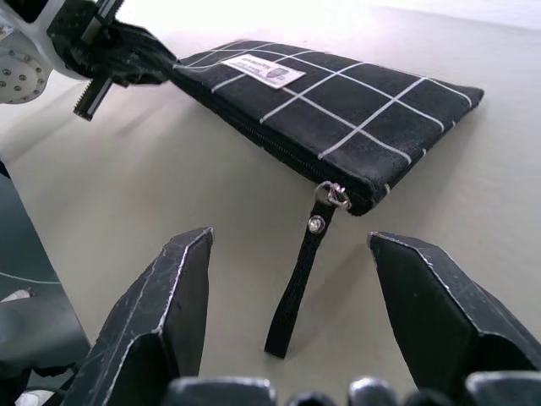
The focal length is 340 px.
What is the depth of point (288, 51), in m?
0.232
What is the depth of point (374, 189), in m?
0.123
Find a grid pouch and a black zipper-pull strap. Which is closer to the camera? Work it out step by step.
Grid pouch: pixel (352, 124), depth ~ 15.3 cm
Black zipper-pull strap: pixel (284, 319), depth ~ 12.9 cm
Compare the depths: 12.9 < 15.3
Closer to the camera: black zipper-pull strap
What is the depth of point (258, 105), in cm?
16.9
